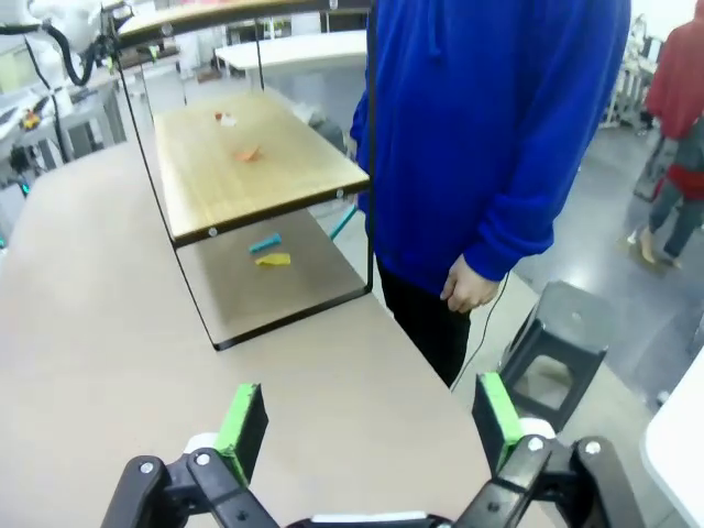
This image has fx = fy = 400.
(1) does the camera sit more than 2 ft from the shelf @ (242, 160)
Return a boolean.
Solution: False
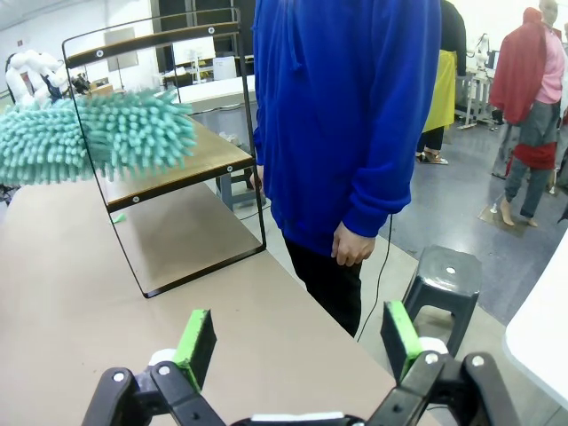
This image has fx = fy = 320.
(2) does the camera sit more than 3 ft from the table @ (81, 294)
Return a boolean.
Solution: False
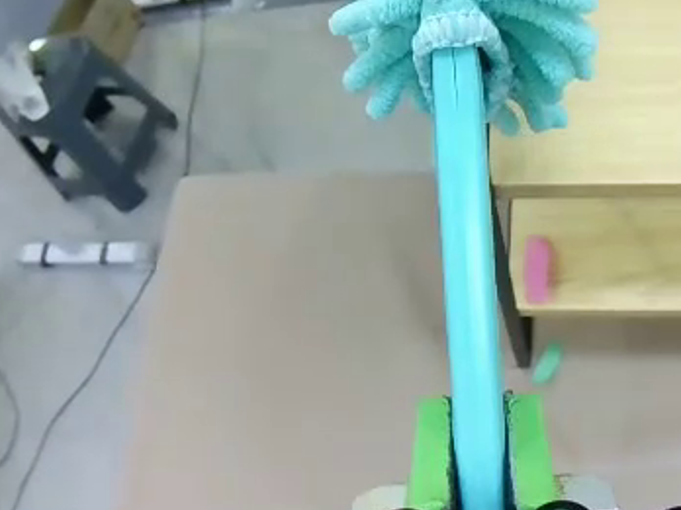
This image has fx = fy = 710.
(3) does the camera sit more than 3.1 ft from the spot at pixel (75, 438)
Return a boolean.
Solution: True
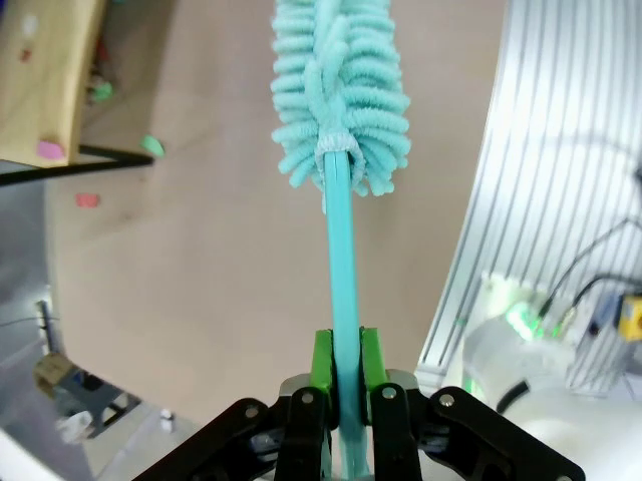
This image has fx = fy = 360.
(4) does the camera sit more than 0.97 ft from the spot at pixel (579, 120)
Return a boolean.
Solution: True
